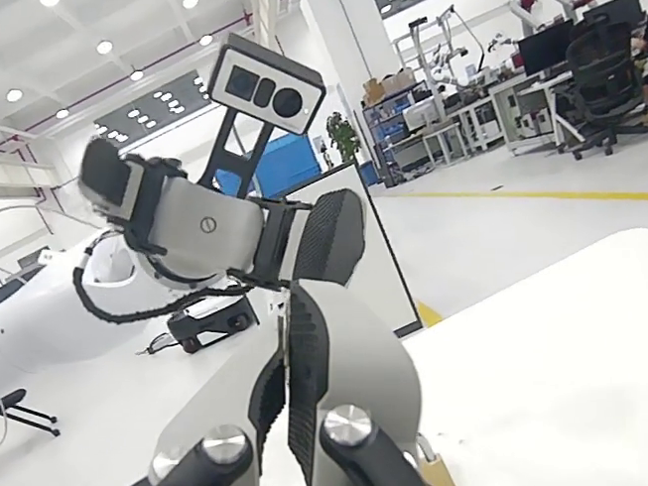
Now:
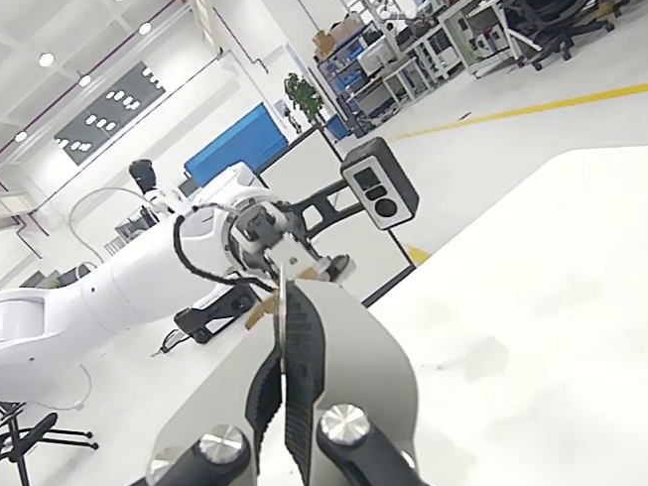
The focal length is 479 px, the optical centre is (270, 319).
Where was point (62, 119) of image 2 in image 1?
[105, 107]
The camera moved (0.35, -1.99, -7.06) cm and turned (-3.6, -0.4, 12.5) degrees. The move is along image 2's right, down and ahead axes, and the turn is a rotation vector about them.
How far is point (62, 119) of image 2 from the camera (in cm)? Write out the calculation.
Same point in image 1: (105, 107)
Lens distortion: too large to triangulate
Estimated depth ≈ 593.9 cm
